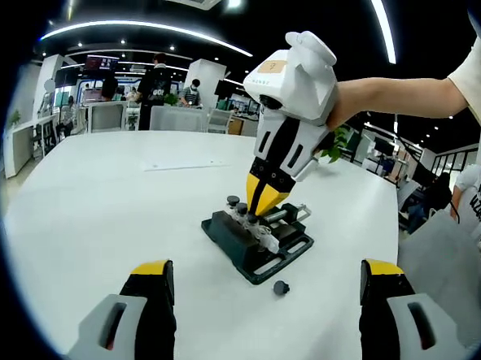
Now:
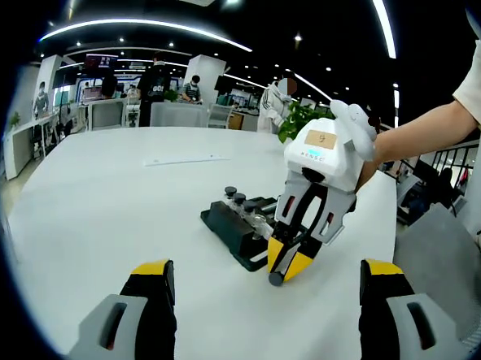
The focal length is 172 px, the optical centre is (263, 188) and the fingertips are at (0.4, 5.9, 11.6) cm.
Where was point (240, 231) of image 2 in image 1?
[244, 243]
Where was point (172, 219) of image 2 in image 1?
[172, 227]
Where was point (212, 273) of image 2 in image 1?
[215, 285]
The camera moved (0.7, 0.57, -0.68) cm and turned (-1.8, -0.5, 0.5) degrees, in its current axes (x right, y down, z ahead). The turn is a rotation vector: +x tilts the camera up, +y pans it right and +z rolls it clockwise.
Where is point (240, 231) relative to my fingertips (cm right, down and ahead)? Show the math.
Same point in image 1: (244, 243)
Lens distortion: small
Corrected for the turn = (244, 243) rotated by (1.8, 0.5, -0.5) degrees = (246, 237)
Disparity in x = 246 − 240 = 6 px, too small to triangulate
Estimated depth ≈ 20.8 cm
Right of the camera ≈ -2.9 cm
Down from the camera ≈ 5.3 cm
Offset = (right, down, depth) − fingertips = (-2.9, 5.3, 20.8) − (0.4, 5.9, 11.6) = (-3.3, -0.6, 9.2) cm
If I closed now, would that point be between the fingertips? no
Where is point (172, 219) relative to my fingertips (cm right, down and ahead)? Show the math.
Same point in image 1: (172, 227)
Lens distortion: too large to triangulate
Estimated depth ≈ 25.0 cm
Right of the camera ≈ -14.9 cm
Down from the camera ≈ 5.0 cm
Offset = (right, down, depth) − fingertips = (-14.9, 5.0, 25.0) − (0.4, 5.9, 11.6) = (-15.3, -0.9, 13.4) cm
If I closed now, would that point be between the fingertips? no
